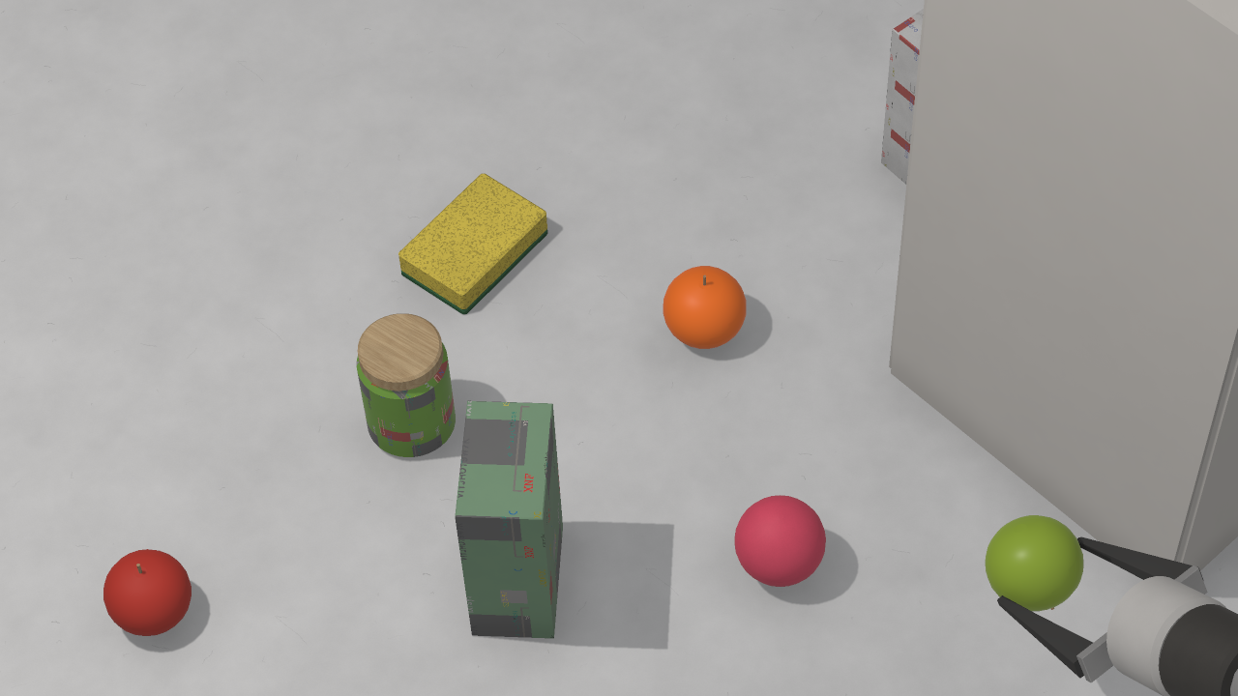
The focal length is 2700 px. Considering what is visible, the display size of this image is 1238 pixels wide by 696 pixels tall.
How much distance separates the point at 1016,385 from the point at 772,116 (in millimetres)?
399

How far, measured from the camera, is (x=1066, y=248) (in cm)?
180.0

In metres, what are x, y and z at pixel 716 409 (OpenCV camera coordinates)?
(0.075, 0.047, 2.080)

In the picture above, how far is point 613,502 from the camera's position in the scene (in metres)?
2.033

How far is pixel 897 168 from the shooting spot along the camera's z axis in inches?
86.62

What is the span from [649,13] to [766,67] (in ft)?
0.386

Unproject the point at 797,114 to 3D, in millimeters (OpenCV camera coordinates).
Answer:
(149, -195, 2250)

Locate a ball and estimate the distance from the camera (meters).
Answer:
(780, 540), 1.937 meters

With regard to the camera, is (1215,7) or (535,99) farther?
(535,99)

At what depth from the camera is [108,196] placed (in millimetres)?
2218

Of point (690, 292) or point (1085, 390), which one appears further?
point (690, 292)

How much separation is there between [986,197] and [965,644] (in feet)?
1.109

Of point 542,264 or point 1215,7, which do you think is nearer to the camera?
point 1215,7

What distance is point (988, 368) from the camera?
197.4 centimetres

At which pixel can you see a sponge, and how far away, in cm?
(473, 244), 214.3 cm

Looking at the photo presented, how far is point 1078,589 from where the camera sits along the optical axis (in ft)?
6.493

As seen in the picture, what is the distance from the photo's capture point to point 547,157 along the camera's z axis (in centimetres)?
223.0

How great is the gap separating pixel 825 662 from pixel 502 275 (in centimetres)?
42.7

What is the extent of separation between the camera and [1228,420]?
5.893 feet
